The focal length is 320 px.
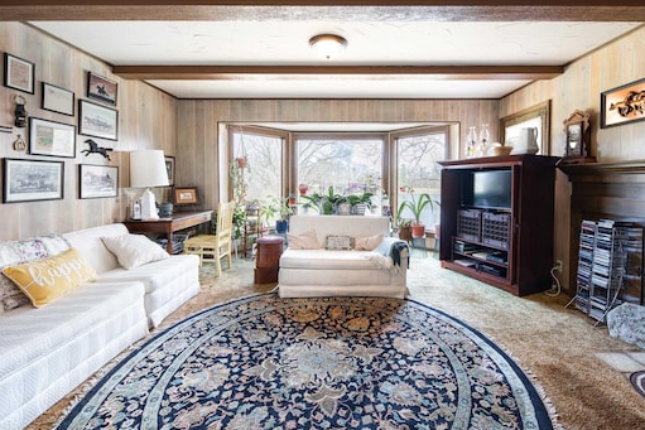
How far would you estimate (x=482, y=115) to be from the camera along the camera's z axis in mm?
4553

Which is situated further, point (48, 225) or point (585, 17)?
point (48, 225)

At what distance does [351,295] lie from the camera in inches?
128

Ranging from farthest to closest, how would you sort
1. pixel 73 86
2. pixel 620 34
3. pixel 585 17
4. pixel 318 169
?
pixel 318 169, pixel 73 86, pixel 620 34, pixel 585 17

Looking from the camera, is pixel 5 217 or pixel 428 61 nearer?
pixel 5 217

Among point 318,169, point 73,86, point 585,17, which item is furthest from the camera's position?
point 318,169

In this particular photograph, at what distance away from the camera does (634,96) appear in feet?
8.16

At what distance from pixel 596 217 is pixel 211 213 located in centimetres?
469

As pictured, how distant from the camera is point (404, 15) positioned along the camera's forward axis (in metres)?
2.18

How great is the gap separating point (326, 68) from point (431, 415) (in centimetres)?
325

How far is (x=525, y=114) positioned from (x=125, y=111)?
16.4ft

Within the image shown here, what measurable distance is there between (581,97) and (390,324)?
9.96 ft

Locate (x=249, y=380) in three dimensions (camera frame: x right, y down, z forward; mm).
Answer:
(-438, 1002, 1989)

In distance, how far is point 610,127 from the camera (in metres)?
2.76

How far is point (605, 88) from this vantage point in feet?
9.14

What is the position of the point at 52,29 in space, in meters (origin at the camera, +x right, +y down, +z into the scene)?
(-2.30, -1.59, 2.77)

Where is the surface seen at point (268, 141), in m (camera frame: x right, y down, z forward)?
(-0.93, -1.29, 5.52)

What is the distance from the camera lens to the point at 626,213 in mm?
2607

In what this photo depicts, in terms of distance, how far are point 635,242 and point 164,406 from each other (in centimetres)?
361

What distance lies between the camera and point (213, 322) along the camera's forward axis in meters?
2.79

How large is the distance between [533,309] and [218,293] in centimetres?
318

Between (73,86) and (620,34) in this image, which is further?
(73,86)

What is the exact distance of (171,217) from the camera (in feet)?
13.1
